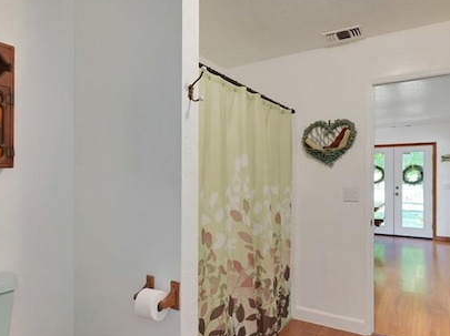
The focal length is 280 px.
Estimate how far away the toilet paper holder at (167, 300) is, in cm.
121.7
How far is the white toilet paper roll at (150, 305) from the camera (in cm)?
120.3
